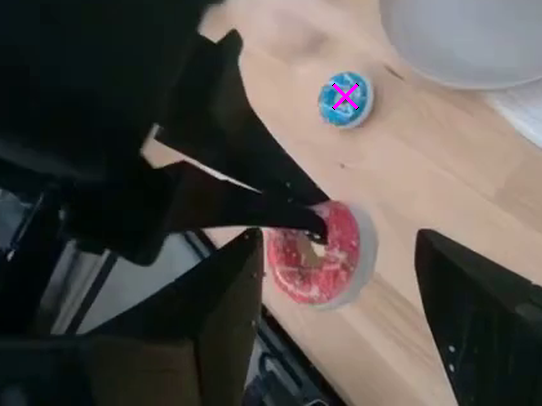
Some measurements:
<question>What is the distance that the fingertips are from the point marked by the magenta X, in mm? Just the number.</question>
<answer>259</answer>
